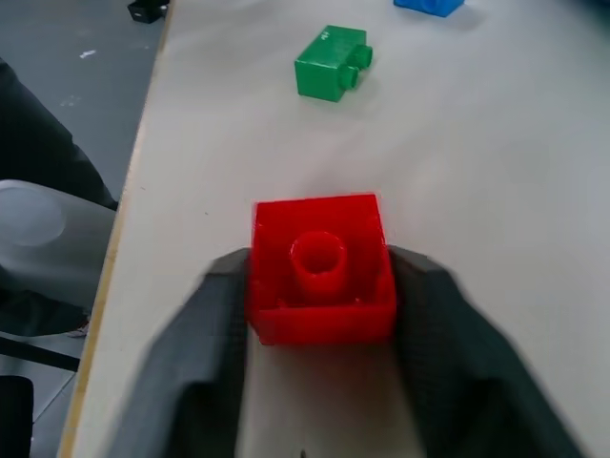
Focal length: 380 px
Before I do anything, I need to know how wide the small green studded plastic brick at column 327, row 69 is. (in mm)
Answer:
That'd be about 25 millimeters.
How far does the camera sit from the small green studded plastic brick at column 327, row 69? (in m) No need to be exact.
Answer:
Estimated at 0.15 meters.
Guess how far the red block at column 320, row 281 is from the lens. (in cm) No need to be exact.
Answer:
The depth is 8 centimeters.
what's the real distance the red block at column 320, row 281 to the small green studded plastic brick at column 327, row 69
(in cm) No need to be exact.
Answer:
I get 10 centimeters.
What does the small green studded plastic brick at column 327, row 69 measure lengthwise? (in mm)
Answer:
37 millimeters end to end.
